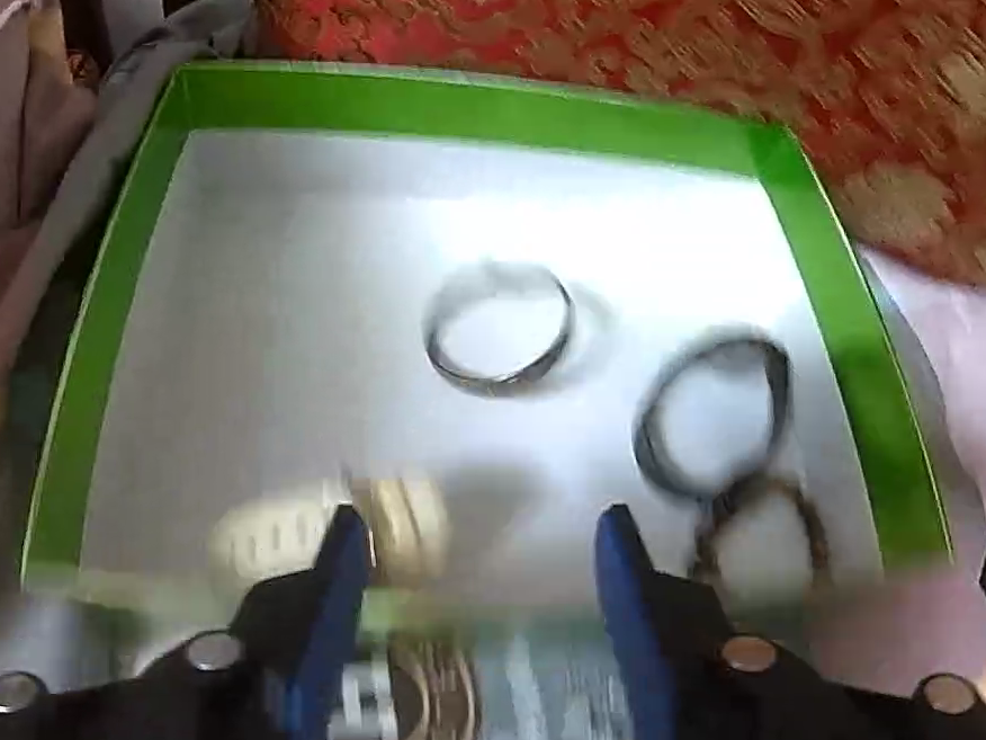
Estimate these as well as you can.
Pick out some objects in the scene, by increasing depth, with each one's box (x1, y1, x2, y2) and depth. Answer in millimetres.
- beige plastic object: [208, 475, 449, 600]; 179 mm
- brown bracelet: [688, 472, 832, 587]; 255 mm
- black ring: [634, 330, 790, 507]; 276 mm
- green and white box: [24, 62, 948, 626]; 292 mm
- black ring: [423, 262, 576, 398]; 297 mm

